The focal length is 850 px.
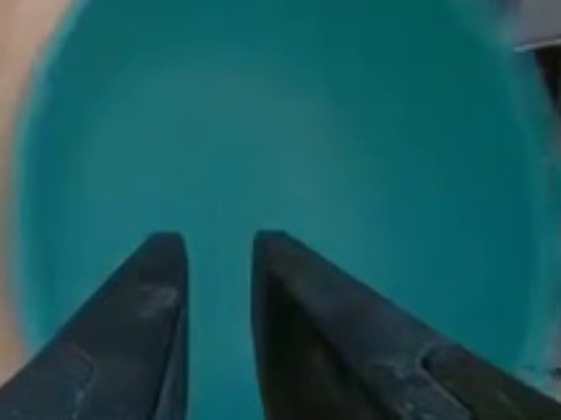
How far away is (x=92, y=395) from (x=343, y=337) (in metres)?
0.02

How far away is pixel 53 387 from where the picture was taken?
0.07 meters

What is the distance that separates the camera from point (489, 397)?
0.228 ft

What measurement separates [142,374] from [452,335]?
181 mm

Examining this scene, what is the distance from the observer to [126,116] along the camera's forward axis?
22.5cm

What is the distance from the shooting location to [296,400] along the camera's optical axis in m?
0.09

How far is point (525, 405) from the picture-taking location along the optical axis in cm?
6.9

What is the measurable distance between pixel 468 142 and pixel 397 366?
175mm

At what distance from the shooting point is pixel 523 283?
23.5cm

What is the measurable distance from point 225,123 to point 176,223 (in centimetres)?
3.3

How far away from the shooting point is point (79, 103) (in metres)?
0.21

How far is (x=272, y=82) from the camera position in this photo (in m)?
0.24

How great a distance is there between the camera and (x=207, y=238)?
24.3cm

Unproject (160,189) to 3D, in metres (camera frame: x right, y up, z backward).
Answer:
(-0.034, 0.006, -0.235)

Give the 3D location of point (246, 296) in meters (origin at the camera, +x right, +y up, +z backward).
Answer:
(-0.011, -0.024, -0.248)

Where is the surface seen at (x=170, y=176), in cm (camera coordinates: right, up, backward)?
(-3.2, 1.0, -23.7)
